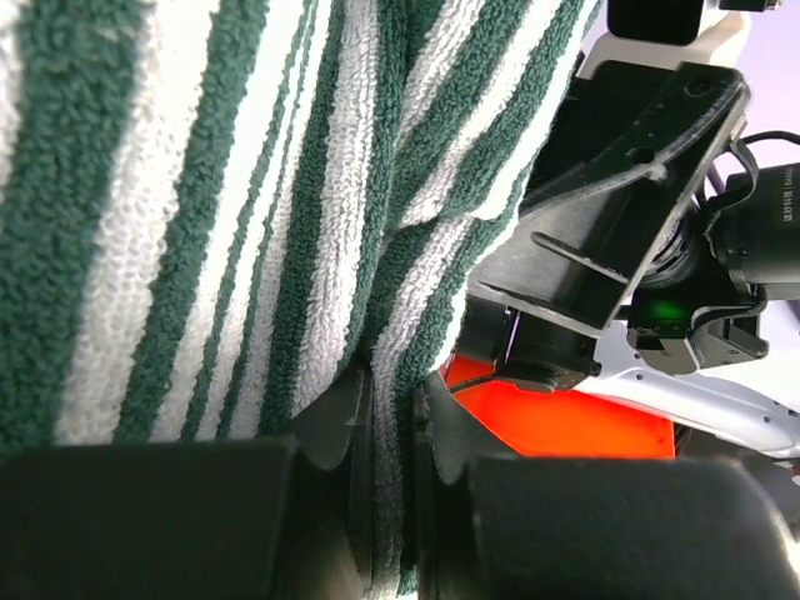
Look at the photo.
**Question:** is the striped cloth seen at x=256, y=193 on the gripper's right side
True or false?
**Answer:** False.

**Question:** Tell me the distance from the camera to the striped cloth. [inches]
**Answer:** About 3.7 inches from the camera.

